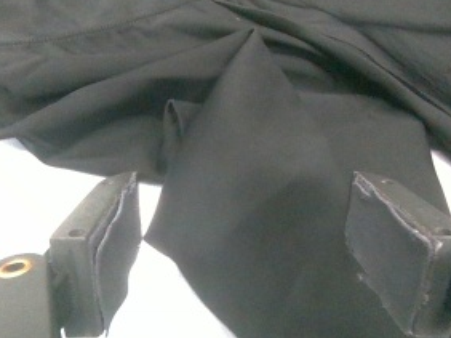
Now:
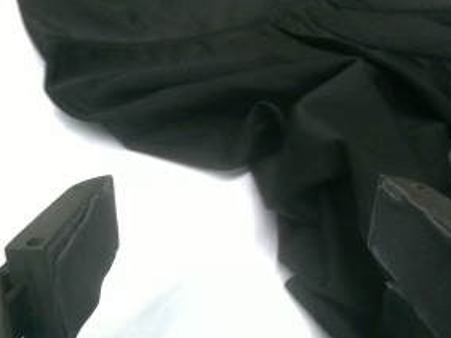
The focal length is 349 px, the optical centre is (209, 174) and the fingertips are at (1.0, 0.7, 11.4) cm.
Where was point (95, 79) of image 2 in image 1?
out of view
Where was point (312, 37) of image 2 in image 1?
[257, 13]
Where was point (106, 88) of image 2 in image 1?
[11, 96]
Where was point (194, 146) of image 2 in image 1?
[119, 155]
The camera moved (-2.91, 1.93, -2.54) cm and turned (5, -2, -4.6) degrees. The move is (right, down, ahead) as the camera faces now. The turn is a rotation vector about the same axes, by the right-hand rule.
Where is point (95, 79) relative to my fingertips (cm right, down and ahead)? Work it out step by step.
Same point in image 1: out of view, so can't triangulate
Depth ≈ 18.7 cm
Right of the camera = (x − centre x) × depth ÷ focal length = (95 − 209) × 18.7 ÷ 349 = -6.1 cm
Down from the camera = (y − centre y) × depth ÷ focal length = (79 − 174) × 18.7 ÷ 349 = -5.1 cm
From the fingertips = (right, down, depth) − fingertips = (-6.1, -5.1, 18.7) − (1.0, 0.7, 11.4) = (-7.1, -5.8, 7.3) cm
If I closed now, would that point be between the fingertips? no
